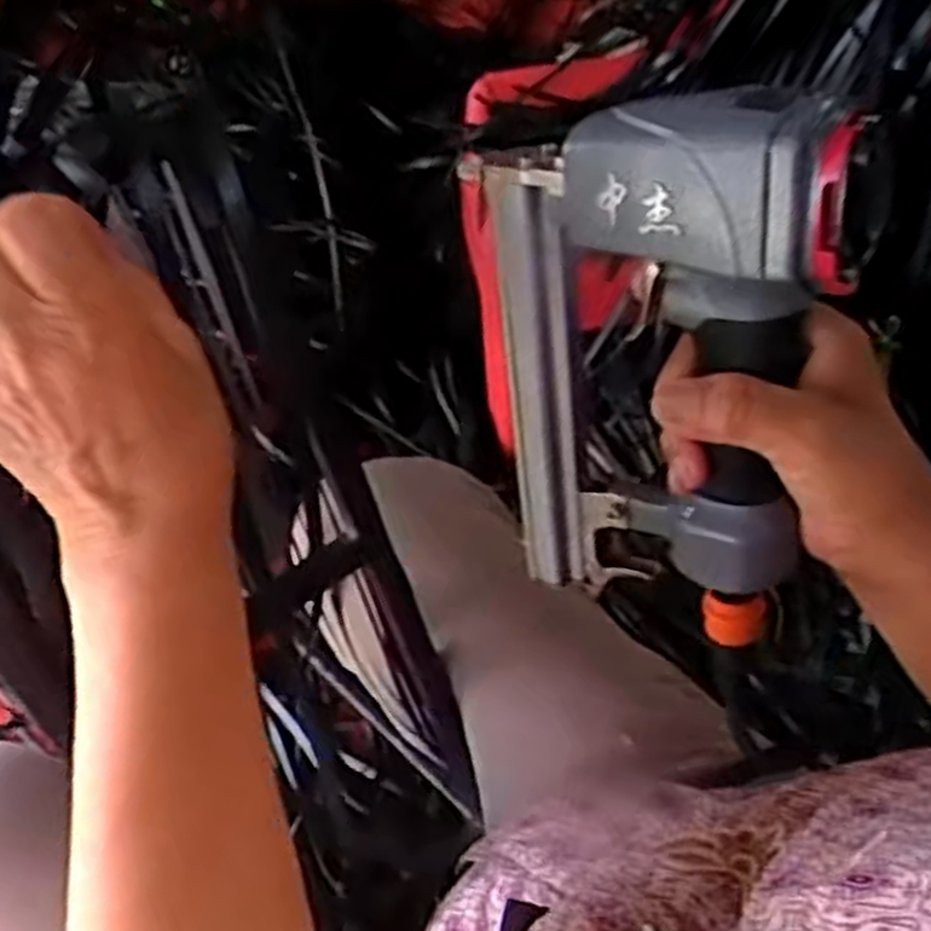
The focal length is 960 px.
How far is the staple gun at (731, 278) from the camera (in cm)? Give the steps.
Edges: (727, 87), (727, 648)
True span ≈ 23.3 cm
Span in the image = 648 - 87 = 561 px
Distance = focal length * true span / span in the image = 960 * 23.3 / 561 = 39.9 cm
